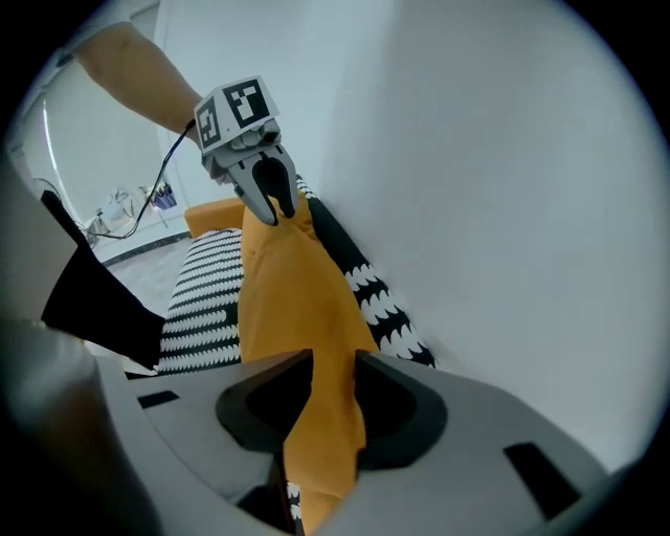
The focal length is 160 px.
Range to pixel column 284, row 201?
[1] 0.487 metres
[2] 0.240 metres
[3] 0.118 metres
[4] 0.988 metres
[2]
What's the as-the-crow-flies distance from pixel column 406, row 350 to pixel column 330, row 163?
[1] 0.488 metres
[2] 0.729 metres
[1]
Check: pixel column 388, row 183 nearer than 0.15 metres to camera?
[1] No
[2] Yes
[1]
